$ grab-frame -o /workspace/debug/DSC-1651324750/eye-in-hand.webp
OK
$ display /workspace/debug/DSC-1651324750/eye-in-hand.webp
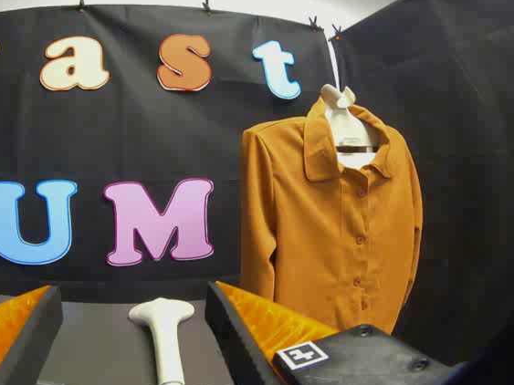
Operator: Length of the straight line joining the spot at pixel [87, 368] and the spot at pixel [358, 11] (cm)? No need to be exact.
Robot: It's about 206 cm.
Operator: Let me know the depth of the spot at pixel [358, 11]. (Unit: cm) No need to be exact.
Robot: 142 cm from the camera.
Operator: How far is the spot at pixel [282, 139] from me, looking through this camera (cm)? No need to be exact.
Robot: Maybe 50 cm.
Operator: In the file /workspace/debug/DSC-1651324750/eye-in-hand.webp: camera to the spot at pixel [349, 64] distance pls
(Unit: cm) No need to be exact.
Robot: It's 129 cm away.
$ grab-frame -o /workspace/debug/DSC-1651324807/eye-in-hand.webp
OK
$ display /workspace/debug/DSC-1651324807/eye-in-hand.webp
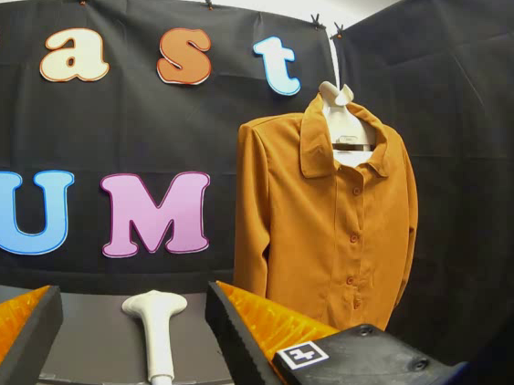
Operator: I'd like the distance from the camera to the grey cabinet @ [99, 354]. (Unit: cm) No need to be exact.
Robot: Depth: 33 cm.
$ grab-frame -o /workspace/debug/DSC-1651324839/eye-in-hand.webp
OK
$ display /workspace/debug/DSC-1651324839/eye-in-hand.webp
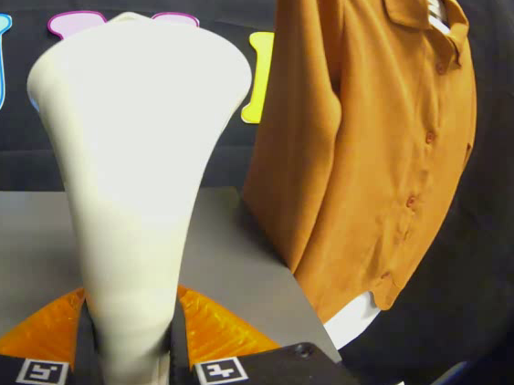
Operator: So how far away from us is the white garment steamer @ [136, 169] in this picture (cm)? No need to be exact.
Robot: Close to 9 cm.
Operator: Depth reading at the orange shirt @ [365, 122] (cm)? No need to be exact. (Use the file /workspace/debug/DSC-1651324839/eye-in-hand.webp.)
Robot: Roughly 27 cm from the viewpoint.
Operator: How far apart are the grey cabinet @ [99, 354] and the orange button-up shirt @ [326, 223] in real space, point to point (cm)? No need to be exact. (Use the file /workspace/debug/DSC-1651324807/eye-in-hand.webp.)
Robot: Roughly 42 cm.
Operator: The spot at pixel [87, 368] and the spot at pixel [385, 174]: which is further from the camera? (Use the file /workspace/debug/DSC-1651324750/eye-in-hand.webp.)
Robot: The spot at pixel [385, 174] is further away.
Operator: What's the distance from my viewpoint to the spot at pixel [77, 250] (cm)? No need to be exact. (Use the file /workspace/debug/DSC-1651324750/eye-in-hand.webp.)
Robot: Looks like 78 cm.
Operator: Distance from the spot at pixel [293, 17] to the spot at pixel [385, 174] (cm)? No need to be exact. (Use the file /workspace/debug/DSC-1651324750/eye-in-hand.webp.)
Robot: It's about 109 cm.
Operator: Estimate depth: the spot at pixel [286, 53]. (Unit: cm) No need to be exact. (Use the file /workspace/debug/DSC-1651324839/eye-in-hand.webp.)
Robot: I'd say 24 cm.
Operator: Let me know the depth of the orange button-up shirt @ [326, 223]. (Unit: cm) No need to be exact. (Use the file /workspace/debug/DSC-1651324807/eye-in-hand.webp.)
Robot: The orange button-up shirt @ [326, 223] sits about 51 cm away.
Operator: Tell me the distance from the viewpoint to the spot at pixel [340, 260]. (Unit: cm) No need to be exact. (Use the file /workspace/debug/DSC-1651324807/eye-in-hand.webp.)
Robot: 51 cm.
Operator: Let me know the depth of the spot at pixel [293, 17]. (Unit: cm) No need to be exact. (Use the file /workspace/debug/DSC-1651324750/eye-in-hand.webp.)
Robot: Maybe 120 cm.
